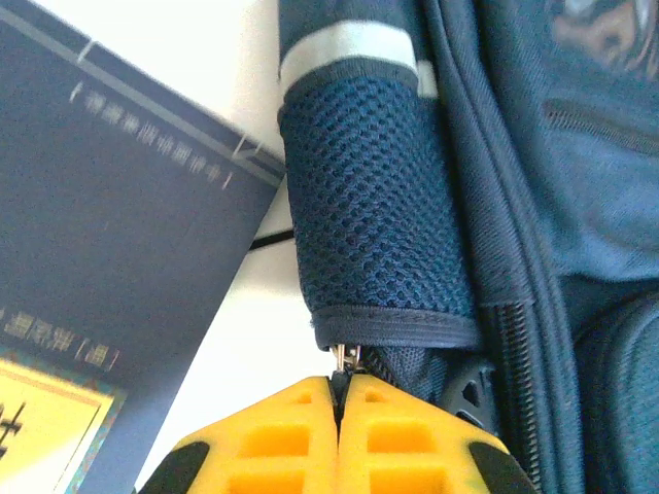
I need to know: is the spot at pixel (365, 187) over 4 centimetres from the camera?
yes

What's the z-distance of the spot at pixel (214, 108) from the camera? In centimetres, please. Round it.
14 centimetres

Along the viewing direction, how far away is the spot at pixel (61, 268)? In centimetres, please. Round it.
10 centimetres

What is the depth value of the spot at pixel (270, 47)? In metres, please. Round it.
0.15 metres

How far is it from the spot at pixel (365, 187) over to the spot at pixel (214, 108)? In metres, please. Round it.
0.07 metres

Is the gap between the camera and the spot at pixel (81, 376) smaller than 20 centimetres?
yes

